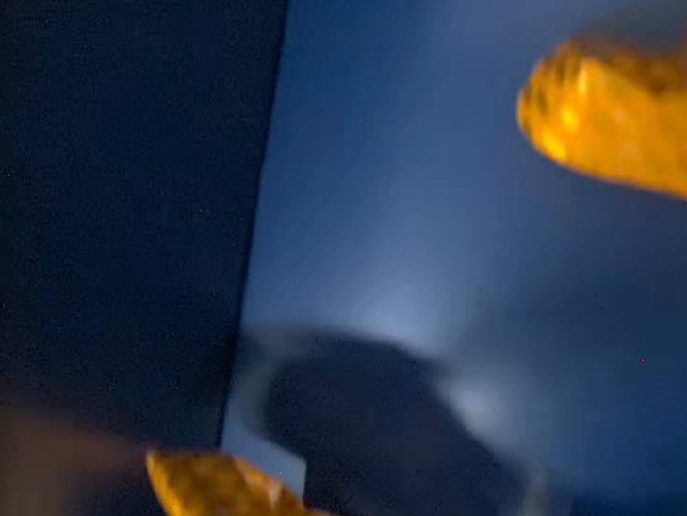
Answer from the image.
What distance separates the surface at (97, 413) from the camera? Round it. Don't use digits.
=> four inches
Distance of the surface at (193, 361) from the lens? Round it. Don't use digits.
=> four inches
From the camera, how far is the surface at (233, 10)? Round it. Don't use digits.
=> four inches
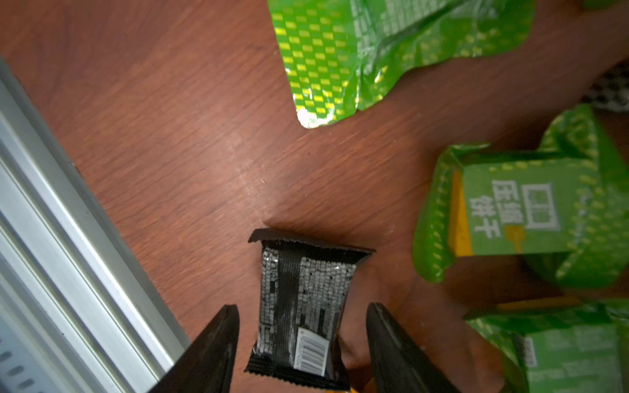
What distance separates the surface at (355, 99) from the camera? Round it. Don't use digits.
=> three inches
Distance of the surface at (476, 108) from the lens? Round it. Don't use digits.
=> three inches
From the camera, how far is the surface at (486, 224)? Round it. Don't use digits.
=> three inches
